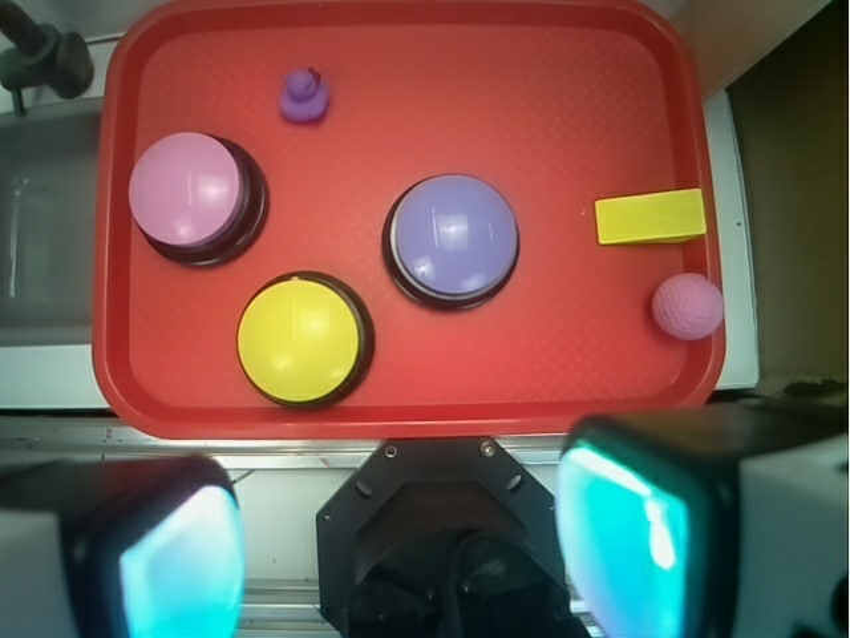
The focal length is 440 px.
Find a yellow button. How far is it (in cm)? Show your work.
Position in the image: (303, 339)
Edges: (243, 314), (352, 369)
Apparent span = sqrt((352 - 243)**2 + (369 - 314)**2) = 122 px
True span ~ 7.1 cm
Distance = focal length * true span / apparent span = 440 * 7.1 / 122 = 25.6 cm
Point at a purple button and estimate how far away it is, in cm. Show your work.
Position in the image: (452, 239)
Edges: (389, 238), (518, 238)
Apparent span = 518 - 389 = 129 px
True span ~ 7.9 cm
Distance = focal length * true span / apparent span = 440 * 7.9 / 129 = 26.9 cm
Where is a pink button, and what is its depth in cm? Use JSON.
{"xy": [189, 194], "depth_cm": 25.8}
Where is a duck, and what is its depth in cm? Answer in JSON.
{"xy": [304, 96], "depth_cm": 27.6}
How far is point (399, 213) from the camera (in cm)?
26.6
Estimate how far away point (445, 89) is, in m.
0.30
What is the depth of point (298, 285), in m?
0.26
